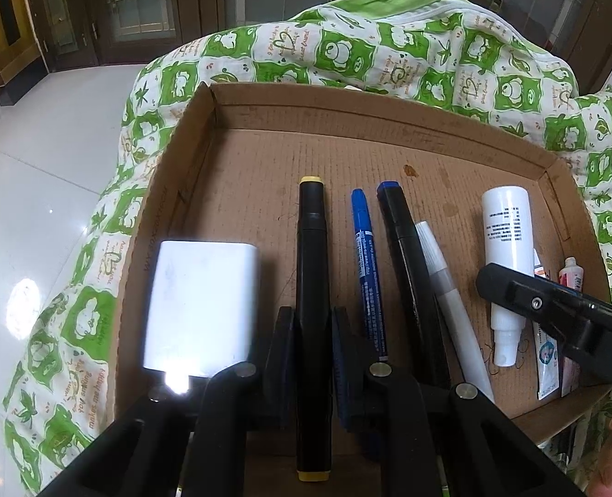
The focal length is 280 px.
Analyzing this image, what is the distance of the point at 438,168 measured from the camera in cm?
18.3

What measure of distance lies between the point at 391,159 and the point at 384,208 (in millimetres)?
53

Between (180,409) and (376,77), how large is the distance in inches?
9.71

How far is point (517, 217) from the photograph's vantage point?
0.118 meters

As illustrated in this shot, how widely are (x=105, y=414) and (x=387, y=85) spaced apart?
11.59 inches

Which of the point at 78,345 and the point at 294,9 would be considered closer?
the point at 78,345

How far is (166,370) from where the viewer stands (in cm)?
9.1

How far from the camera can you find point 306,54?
185 mm

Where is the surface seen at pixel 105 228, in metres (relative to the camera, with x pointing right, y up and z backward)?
(-0.137, 0.013, -0.159)

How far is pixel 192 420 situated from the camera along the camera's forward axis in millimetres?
65

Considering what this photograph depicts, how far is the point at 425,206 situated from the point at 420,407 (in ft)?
0.435

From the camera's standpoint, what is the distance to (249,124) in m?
0.177

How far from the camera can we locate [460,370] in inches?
4.86

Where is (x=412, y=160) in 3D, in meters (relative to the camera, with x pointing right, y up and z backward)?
(0.075, 0.062, -0.183)

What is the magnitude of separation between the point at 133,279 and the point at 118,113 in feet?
3.863

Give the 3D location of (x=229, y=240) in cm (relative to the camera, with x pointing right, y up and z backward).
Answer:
(-4.0, 0.4, -14.4)

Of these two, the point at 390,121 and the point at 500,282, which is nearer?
the point at 500,282

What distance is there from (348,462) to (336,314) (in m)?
0.072

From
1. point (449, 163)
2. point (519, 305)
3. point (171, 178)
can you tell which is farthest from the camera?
point (449, 163)

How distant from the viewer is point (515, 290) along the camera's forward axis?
10.4 centimetres

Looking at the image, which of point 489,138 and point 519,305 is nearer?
point 519,305

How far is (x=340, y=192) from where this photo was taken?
16.3cm

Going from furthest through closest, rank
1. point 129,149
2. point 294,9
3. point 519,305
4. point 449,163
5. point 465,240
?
point 294,9, point 129,149, point 449,163, point 465,240, point 519,305
